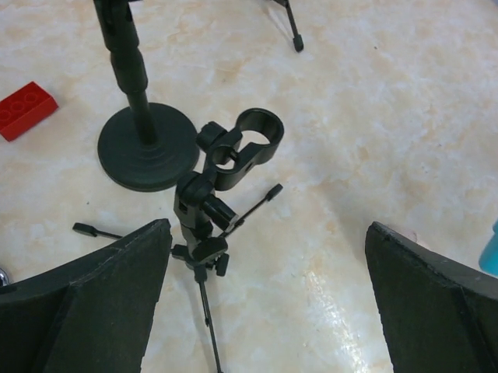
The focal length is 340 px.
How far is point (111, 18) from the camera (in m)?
0.215
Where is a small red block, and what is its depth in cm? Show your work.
Location: (24, 109)
Opposite edges: (9, 96), (30, 127)
Apparent size = √((30 - 9)² + (127 - 96)²) = 37 px
Physical size ≈ 3.8 cm
Distance = focal length · physical size / apparent size = 340 · 3.8 / 37 = 34.9 cm
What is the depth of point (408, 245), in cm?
11.1
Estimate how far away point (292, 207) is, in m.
0.384
